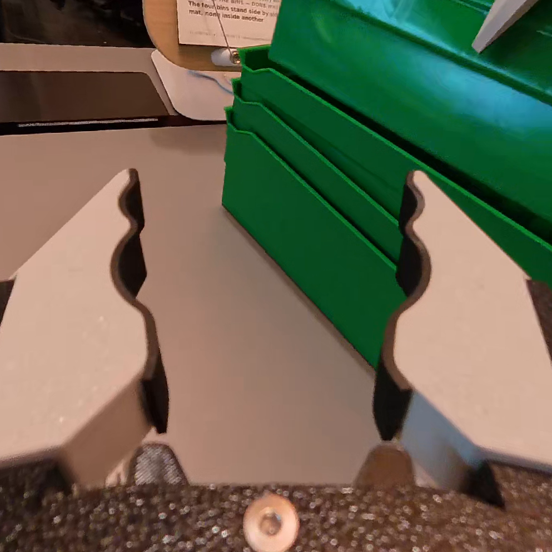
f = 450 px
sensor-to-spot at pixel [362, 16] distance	240 millimetres
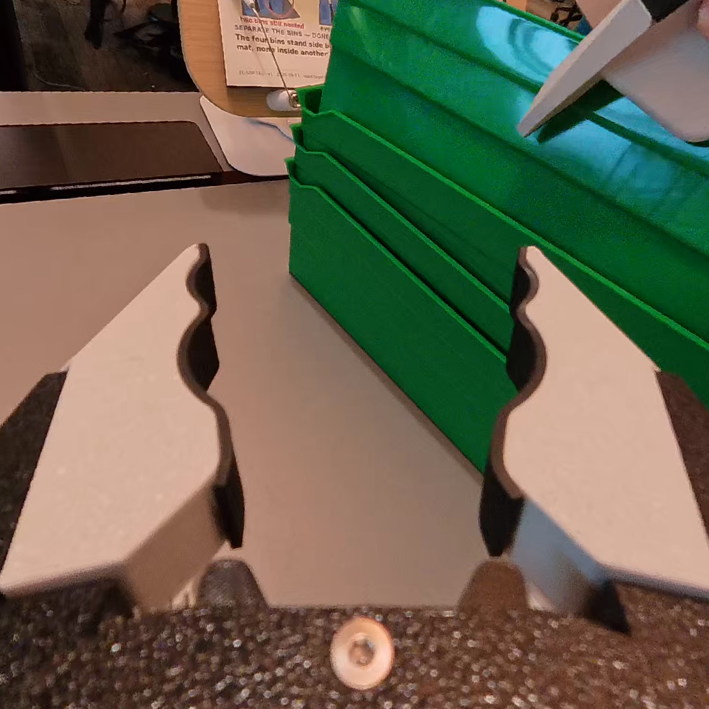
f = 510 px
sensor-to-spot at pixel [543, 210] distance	232 millimetres
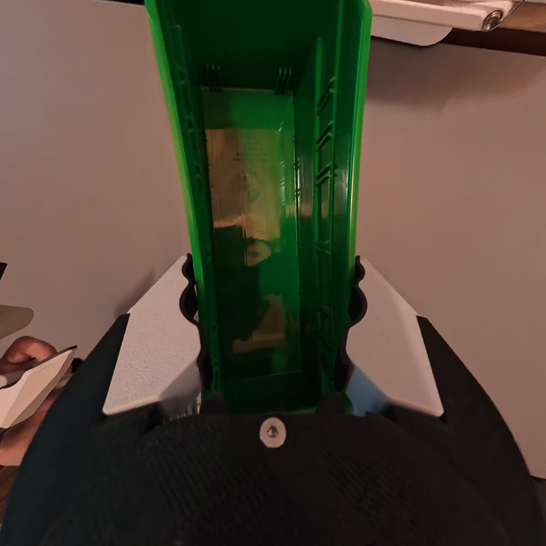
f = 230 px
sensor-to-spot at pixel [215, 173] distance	186 millimetres
